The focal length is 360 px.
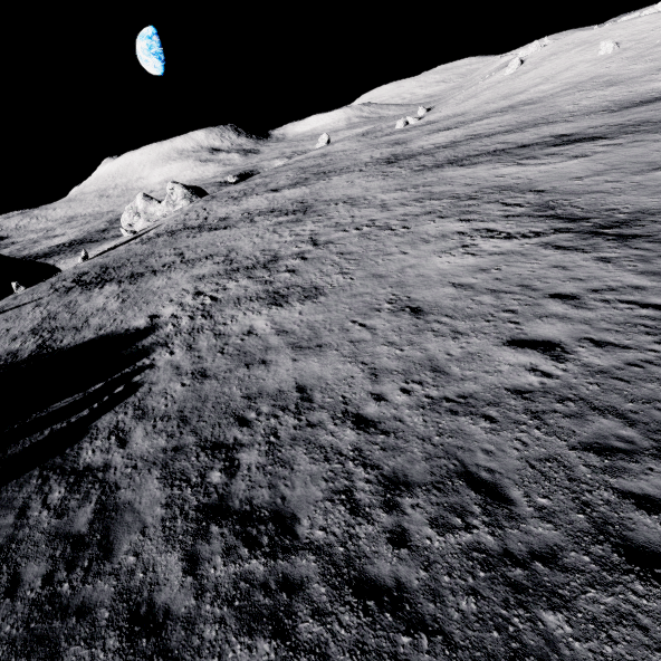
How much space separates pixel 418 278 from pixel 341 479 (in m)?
10.8

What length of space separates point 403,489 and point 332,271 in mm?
14293

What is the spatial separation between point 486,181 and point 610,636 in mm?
29739

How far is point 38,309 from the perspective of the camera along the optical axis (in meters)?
28.2

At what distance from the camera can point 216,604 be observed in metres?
6.35

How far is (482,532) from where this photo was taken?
6193 mm

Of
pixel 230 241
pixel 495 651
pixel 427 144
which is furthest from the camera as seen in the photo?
pixel 427 144

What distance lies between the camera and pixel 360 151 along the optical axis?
77.7 metres

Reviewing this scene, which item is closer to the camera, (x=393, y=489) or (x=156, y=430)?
(x=393, y=489)

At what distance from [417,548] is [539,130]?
51.3m

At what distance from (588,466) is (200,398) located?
1110 centimetres

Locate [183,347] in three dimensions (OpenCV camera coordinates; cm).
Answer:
(-680, 77, 1659)

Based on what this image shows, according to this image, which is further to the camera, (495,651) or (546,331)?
(546,331)

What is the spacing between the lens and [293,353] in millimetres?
13599

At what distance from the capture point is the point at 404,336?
41.1ft

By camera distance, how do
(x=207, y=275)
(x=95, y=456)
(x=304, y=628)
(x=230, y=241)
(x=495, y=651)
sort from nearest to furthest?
(x=495, y=651), (x=304, y=628), (x=95, y=456), (x=207, y=275), (x=230, y=241)

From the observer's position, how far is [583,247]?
1478 cm

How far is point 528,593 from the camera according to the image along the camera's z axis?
205 inches

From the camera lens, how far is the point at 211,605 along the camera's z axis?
635 cm

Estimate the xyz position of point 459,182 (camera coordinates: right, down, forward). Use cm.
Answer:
(1099, -1267, 3017)

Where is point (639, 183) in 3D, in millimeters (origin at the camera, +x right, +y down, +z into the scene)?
(16830, -8037, 19224)

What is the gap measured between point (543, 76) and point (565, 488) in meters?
99.7
